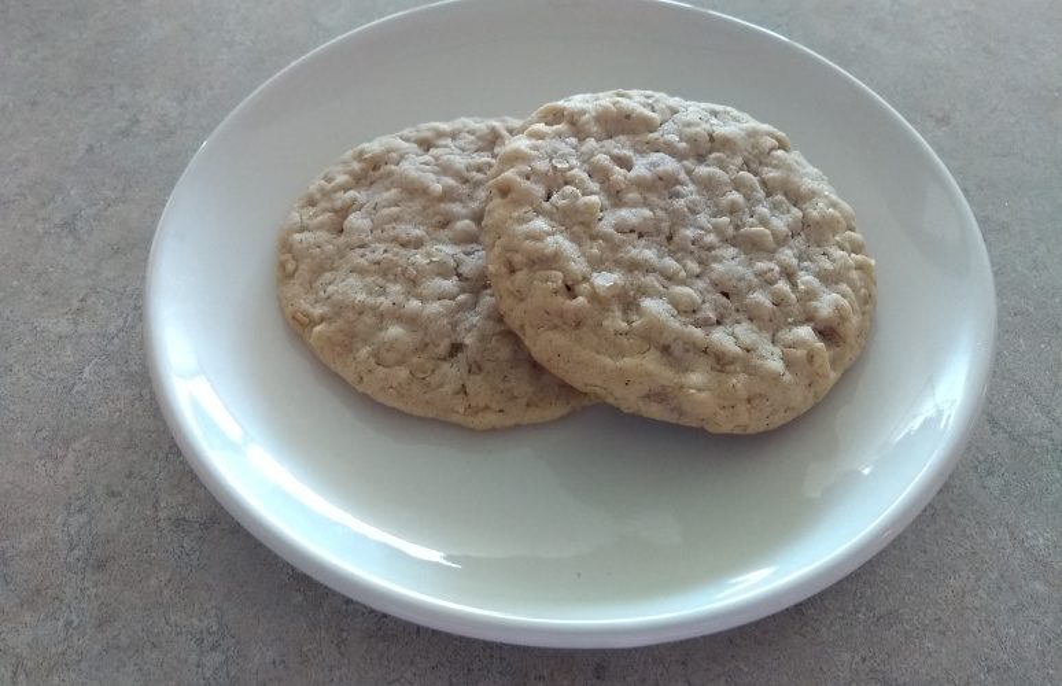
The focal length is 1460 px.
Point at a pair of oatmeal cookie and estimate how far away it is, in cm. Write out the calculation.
Location: (583, 268)
Edge pixels: (283, 259), (871, 272)
Span in pixels = √((871 − 283)² + (272 − 259)²) = 588 px
Actual span ≈ 12.5 cm
Depth = focal length × actual span ÷ span in pixels = 1460 × 12.5 ÷ 588 = 31.0 cm
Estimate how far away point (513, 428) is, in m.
0.309
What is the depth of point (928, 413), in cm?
30.2
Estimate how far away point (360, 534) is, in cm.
28.8
